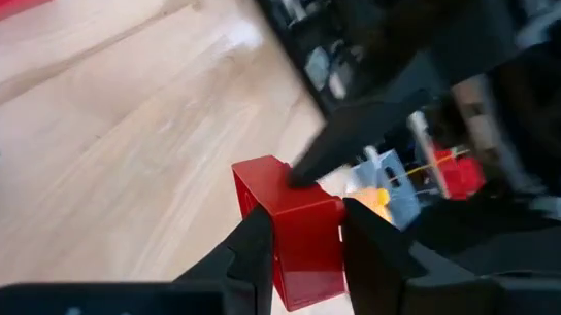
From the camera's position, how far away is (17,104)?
0.583ft

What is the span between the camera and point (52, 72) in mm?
200

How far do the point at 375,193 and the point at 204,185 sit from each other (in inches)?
13.76

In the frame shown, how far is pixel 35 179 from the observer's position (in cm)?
17.5

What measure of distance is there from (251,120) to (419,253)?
1.059 feet

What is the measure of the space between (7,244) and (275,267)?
0.14 metres

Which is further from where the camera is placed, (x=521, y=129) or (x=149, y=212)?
(x=149, y=212)

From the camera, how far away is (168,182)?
253 millimetres

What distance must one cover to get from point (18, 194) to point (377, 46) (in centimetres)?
19.1

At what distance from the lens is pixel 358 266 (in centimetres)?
8.2

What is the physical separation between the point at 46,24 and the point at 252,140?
0.21 m

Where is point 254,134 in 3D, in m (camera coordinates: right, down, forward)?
(-0.030, -0.026, 0.378)

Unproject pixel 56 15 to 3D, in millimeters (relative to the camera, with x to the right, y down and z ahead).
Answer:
(-149, -94, 213)

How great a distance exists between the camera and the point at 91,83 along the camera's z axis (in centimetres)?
22.1

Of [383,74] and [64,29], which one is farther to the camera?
[64,29]

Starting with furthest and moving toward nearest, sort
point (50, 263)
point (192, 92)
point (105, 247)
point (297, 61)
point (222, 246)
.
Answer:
1. point (297, 61)
2. point (192, 92)
3. point (105, 247)
4. point (50, 263)
5. point (222, 246)

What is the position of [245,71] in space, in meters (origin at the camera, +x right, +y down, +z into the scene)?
(-0.042, -0.105, 0.405)

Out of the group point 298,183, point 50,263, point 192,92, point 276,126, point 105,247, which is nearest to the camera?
point 298,183

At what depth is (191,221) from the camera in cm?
26.0

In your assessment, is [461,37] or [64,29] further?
[64,29]

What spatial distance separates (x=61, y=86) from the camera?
0.20m

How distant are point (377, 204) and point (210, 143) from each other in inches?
12.80

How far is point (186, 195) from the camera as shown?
264mm
